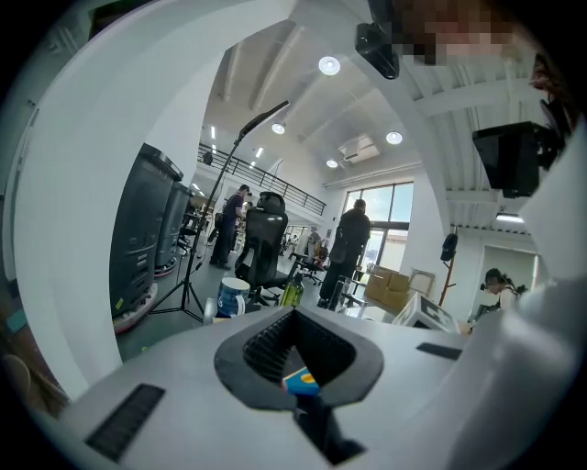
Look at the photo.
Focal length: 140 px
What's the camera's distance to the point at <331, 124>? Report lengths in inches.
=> 184.2
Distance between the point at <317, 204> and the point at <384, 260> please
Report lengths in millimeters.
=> 4221
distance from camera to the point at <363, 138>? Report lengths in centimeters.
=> 432.8
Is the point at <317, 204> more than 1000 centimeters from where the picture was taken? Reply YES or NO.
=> NO
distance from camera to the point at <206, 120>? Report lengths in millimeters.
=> 4653
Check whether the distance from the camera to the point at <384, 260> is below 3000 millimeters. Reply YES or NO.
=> NO
